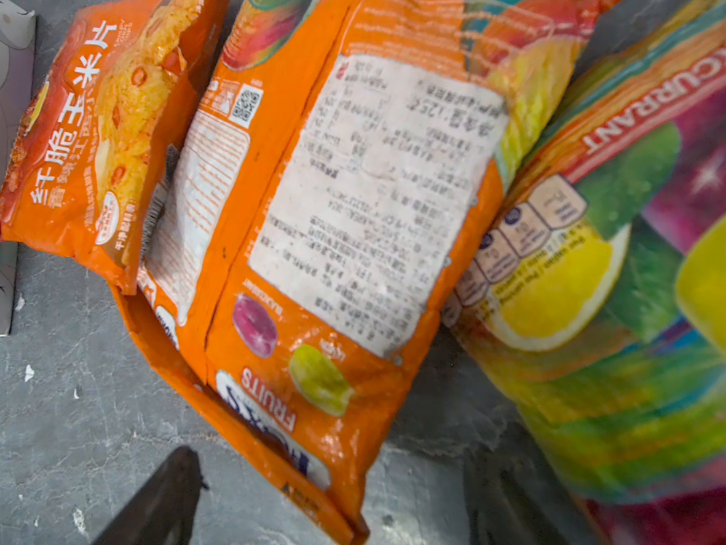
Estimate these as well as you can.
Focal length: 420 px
Operator: Along the gripper's forward direction, how far do the fingertips have left to the orange chip packet located at (104, 125)? [centimetres] Reply in plain English.
Robot: About 11.4 cm, forward only.
Operator: camera to the multicoloured packet located at (674, 302) distance pls
[centimetres] Reply in plain English.
Robot: About 7.1 cm from the camera.
Operator: Measure the sideways offset of the multicoloured packet located at (674, 302) from the jaws. [centimetres] Reply in plain English.
Robot: It's 6.0 cm to the right.
